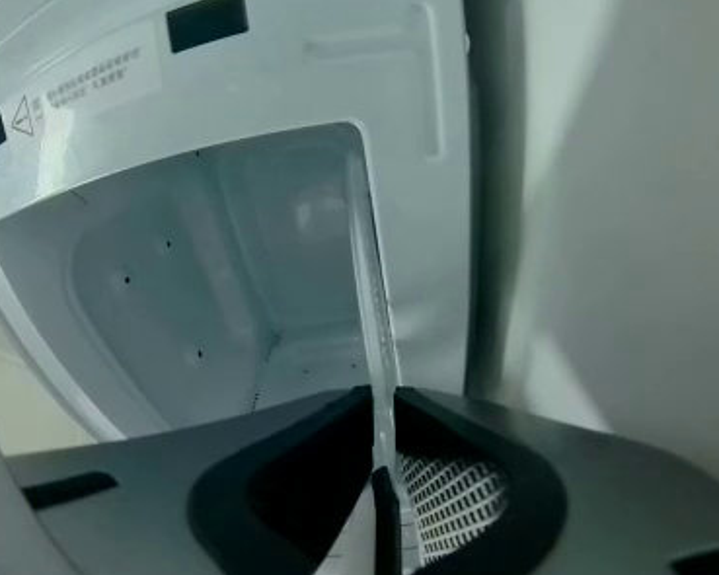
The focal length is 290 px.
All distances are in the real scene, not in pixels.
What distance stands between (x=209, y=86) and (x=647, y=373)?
0.406 ft

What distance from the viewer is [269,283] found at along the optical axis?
40.0cm

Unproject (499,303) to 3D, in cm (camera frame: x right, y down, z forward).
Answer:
(5.8, 0.7, 11.4)

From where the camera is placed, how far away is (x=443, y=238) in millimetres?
86

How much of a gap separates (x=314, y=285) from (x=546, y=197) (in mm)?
353

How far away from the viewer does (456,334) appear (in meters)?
0.107

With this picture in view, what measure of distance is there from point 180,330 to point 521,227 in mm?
289

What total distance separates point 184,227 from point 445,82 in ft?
0.978

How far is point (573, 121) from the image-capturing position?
5.3cm

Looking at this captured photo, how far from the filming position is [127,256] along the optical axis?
20.0 centimetres

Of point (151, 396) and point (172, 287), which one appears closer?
point (151, 396)

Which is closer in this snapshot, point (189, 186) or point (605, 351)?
point (605, 351)

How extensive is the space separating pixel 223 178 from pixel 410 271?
31.5 cm

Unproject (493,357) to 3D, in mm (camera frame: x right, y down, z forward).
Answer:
(63, 34, 131)

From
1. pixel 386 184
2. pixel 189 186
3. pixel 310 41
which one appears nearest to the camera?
pixel 310 41

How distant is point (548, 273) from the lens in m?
0.079

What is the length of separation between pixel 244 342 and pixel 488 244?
0.344 meters

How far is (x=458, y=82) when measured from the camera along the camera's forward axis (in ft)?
0.203

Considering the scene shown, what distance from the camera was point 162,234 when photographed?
9.74 inches

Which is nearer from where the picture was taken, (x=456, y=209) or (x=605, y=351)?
(x=605, y=351)

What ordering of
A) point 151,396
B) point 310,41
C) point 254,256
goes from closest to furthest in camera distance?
point 310,41, point 151,396, point 254,256

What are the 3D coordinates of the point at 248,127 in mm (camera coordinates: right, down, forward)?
(-29, -40, 67)

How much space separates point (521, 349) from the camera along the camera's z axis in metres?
0.106
